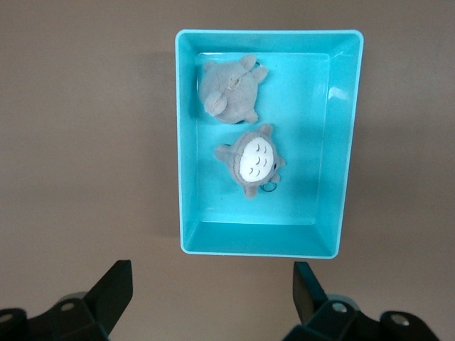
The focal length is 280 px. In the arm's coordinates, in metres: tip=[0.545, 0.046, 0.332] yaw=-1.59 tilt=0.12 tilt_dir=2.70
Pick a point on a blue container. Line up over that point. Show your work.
Blue container: at (307, 95)
Where the gripper would land: (232, 177)
Offset right in the picture ≈ 0.126 m
Offset up in the picture ≈ 0.127 m
Picture right, in the arm's axes = (cos(yaw), sin(yaw)) = (cos(-1.59), sin(-1.59)) = (-0.019, -1.000)
Picture up, in the arm's axes = (-sin(yaw), cos(yaw)) = (1.000, -0.019)
Move = offset right × picture right + offset up × picture up = 0.126 × (-0.019, -1.000) + 0.127 × (1.000, -0.019) = (0.125, -0.128) m
Goal = tip + move = (0.545, 0.046) + (0.125, -0.128) = (0.670, -0.082) m
Length of the move = √(0.125² + (-0.128)²) = 0.179 m
Already lined up (within 0.02 m)? 0.179 ≥ 0.02, so no
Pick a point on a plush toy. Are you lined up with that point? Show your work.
Plush toy: at (228, 88)
Where the gripper would land: (232, 177)
Offset right in the picture ≈ -0.003 m
Offset up in the picture ≈ 0.135 m
Picture right, in the arm's axes = (cos(yaw), sin(yaw)) = (cos(-1.59), sin(-1.59)) = (-0.019, -1.000)
Picture up, in the arm's axes = (-sin(yaw), cos(yaw)) = (1.000, -0.019)
Move = offset right × picture right + offset up × picture up = -0.003 × (-0.019, -1.000) + 0.135 × (1.000, -0.019) = (0.135, 0.000) m
Goal = tip + move = (0.545, 0.046) + (0.135, 0.000) = (0.680, 0.046) m
Length of the move = √(0.135² + 0.000²) = 0.135 m
Lined up (within 0.02 m)? 0.135 ≥ 0.02, so no
